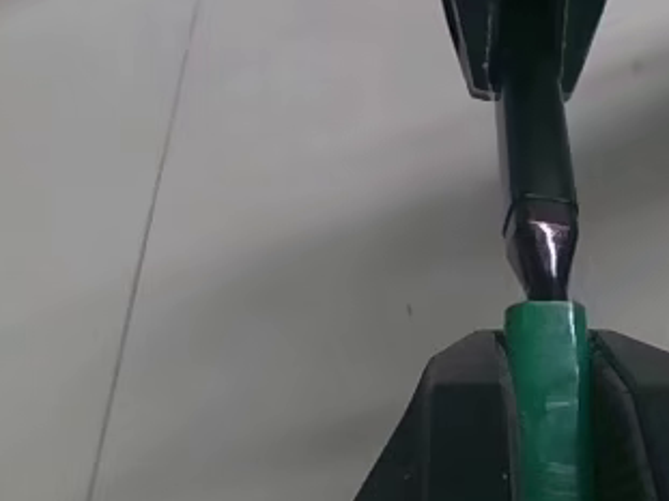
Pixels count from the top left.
Measured from the camera, the farther of point (x=91, y=336) and point (x=627, y=345) is point (x=91, y=336).
Measured from the camera, the farther of point (x=452, y=358) and point (x=59, y=396) is point (x=59, y=396).
Along the camera's viewing axis, point (x=263, y=190) is 31.9 cm out.
From where the picture was taken, point (x=186, y=231) is about 32.6 cm away.
The depth at point (x=304, y=127) is 33.1 cm.
In the real scene, point (x=91, y=336) and point (x=627, y=345) are separated by 25.2 cm, point to point.
From point (x=186, y=231) to point (x=263, y=190) it is 3.3 cm.
